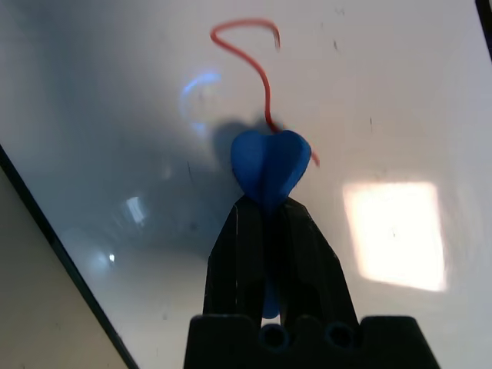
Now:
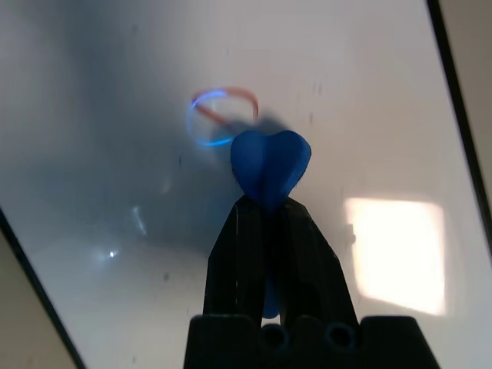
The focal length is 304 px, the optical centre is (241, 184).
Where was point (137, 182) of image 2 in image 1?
[164, 133]
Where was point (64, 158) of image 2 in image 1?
[88, 112]
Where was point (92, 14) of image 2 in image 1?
out of view
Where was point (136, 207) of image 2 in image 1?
[164, 160]
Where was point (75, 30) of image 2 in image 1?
out of view
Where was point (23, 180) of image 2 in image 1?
[46, 138]
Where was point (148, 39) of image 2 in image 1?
out of view
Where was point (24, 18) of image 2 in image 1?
out of view
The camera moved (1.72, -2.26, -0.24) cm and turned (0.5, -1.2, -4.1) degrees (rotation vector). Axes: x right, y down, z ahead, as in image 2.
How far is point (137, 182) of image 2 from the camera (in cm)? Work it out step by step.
Match in image 1: (164, 133)
Lens distortion: small
Without the rotation = (164, 133) rotated by (-0.5, 1.2, 4.1) degrees = (175, 131)
Disparity in y = 131 − 182 = -51 px
Pixels from centre = 131 − 184 = -53 px
Depth = (focal length × move down − pixels from centre × move ahead) ÷ disparity = (304 × (-2.26) − (-53) × (-0.24)) ÷ (-51) = (-687.04 − 12.72) ÷ (-51) = -699.76 ÷ (-51) = 13.7 cm
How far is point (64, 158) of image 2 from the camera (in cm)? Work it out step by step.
Match in image 1: (88, 112)
Lens distortion: small
Without the rotation = (88, 112) rotated by (-0.5, 1.2, 4.1) degrees = (102, 105)
Disparity in y = 105 − 158 = -53 px
Pixels from centre = 105 − 184 = -79 px
Depth = (focal length × move down − pixels from centre × move ahead) ÷ disparity = (304 × (-2.26) − (-79) × (-0.24)) ÷ (-53) = (-687.04 − 18.96) ÷ (-53) = -706 ÷ (-53) = 13.3 cm
